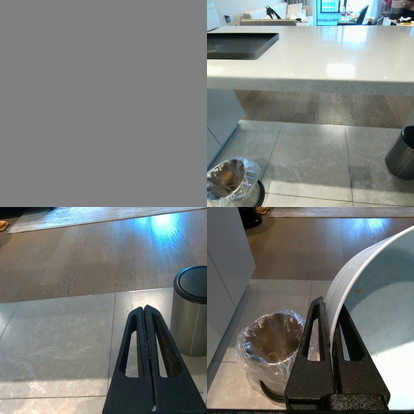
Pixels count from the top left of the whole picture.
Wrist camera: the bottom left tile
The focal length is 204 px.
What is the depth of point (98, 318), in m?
1.033
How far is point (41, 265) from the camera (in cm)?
142.7
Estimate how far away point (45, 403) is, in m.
0.781
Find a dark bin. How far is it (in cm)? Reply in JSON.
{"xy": [202, 307], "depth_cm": 64.0}
